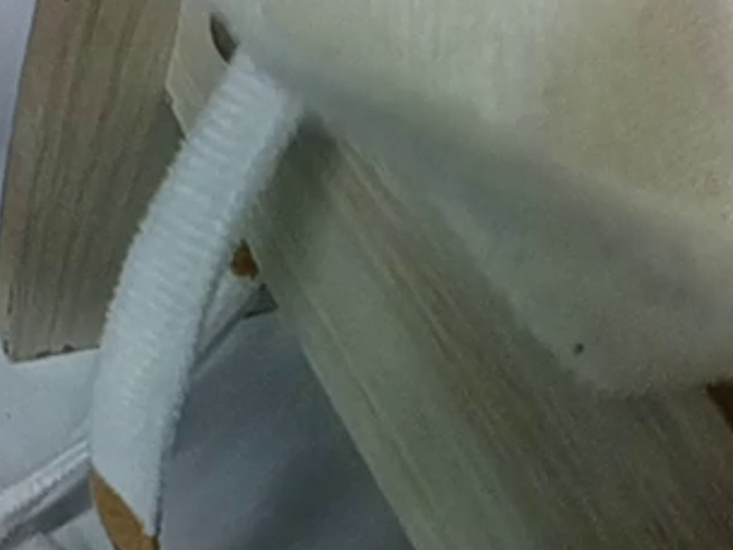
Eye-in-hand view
What depth would a depth sensor at the camera report for the surface at (x=231, y=522)?
[1] 0.492 metres
[2] 0.093 metres
[3] 0.163 metres
[4] 0.283 metres
Answer:
[3]
How far is the surface at (x=66, y=421) away from the surface at (x=484, y=435)?
[1] 0.423 metres
[2] 0.110 metres
[3] 0.216 metres
Answer:
[2]
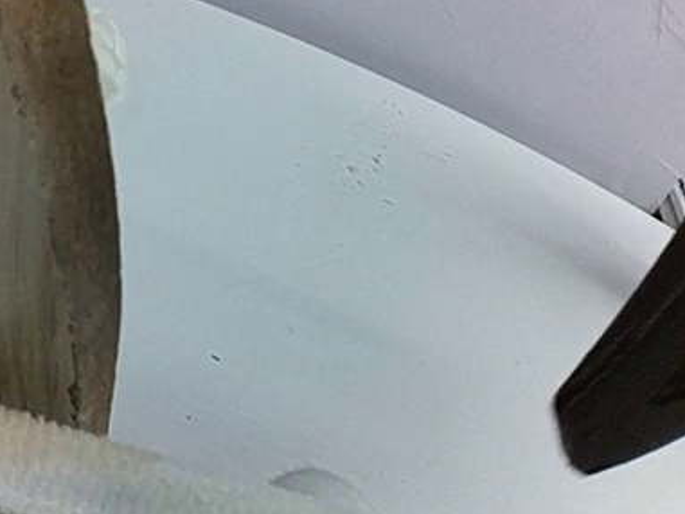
What depth would a depth sensor at the camera report for the surface at (x=90, y=295)?
[1] 0.031 metres
[2] 0.007 metres
[3] 0.066 metres
[4] 0.014 metres
Answer:
[3]
How far is the surface at (x=484, y=292) away from the surface at (x=257, y=319)?
[1] 0.140 metres
[2] 0.081 metres
[3] 0.240 metres
[4] 0.047 metres
Answer:
[1]
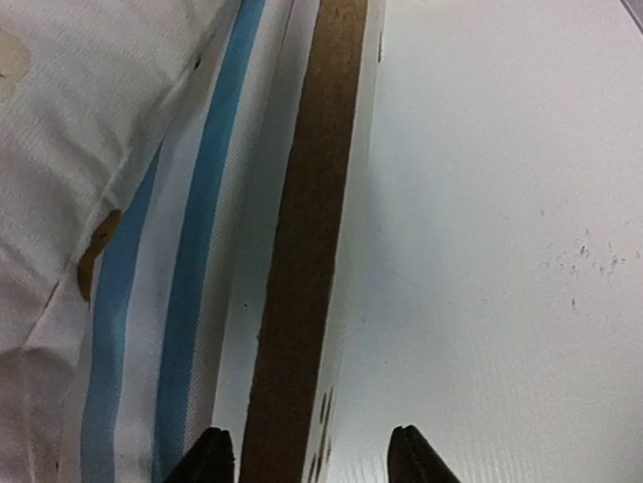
What depth would a depth sensor at the camera report for the surface at (x=406, y=209)?
[1] 0.158 metres
[2] 0.110 metres
[3] 0.229 metres
Answer:
[3]
How far is the surface at (x=612, y=207) away from the surface at (x=406, y=209)?
[1] 0.951 metres
[2] 0.141 metres
[3] 0.266 metres
[4] 0.503 metres
Answer:
[2]
